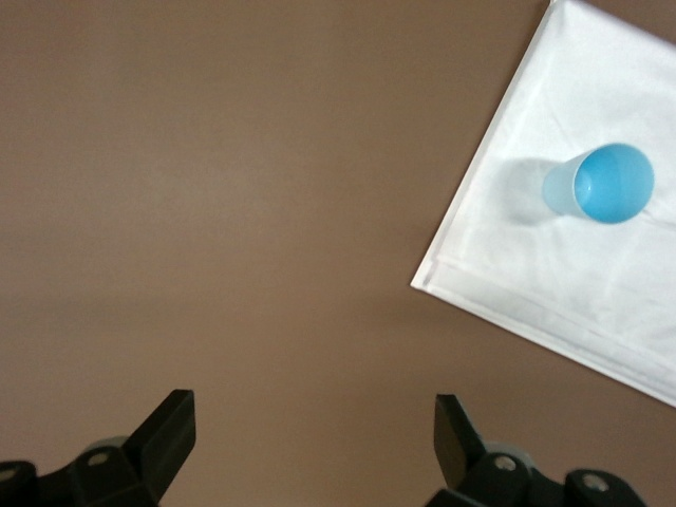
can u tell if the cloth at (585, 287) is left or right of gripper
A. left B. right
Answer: B
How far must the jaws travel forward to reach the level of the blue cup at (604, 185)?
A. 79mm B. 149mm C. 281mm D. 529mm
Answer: C
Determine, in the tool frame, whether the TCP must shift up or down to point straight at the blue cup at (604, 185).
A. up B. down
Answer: A
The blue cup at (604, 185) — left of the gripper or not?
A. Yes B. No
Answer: B
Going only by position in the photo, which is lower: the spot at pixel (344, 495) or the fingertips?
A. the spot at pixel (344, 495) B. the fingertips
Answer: A
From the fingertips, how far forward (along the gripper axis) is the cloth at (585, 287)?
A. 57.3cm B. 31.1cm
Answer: B
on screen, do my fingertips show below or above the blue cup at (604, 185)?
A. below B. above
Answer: A
